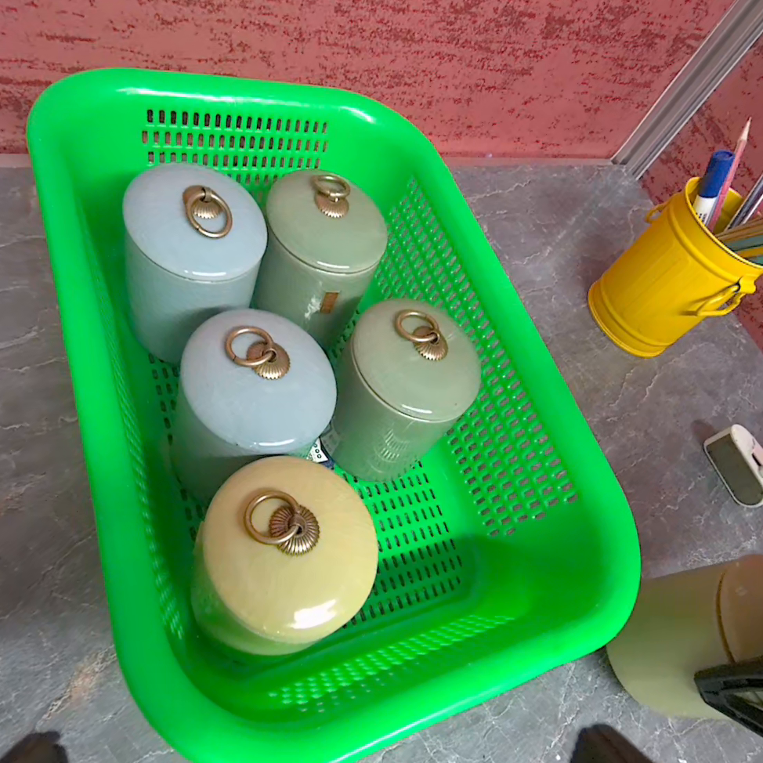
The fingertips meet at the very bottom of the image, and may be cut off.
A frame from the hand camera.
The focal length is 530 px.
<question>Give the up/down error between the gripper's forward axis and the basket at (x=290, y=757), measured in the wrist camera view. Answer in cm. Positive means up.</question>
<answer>-8.7</answer>
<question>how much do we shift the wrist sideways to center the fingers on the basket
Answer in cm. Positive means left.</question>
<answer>1.0</answer>
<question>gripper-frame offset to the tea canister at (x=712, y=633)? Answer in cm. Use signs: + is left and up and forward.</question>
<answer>-20.7, -11.4, 14.5</answer>
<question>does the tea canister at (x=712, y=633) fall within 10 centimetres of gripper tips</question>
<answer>No</answer>
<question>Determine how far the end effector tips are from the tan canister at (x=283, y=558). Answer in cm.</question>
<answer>12.4</answer>
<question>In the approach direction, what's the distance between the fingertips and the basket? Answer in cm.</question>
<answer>6.1</answer>
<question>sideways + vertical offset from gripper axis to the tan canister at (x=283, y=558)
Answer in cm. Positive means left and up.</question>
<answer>1.4, -4.6</answer>
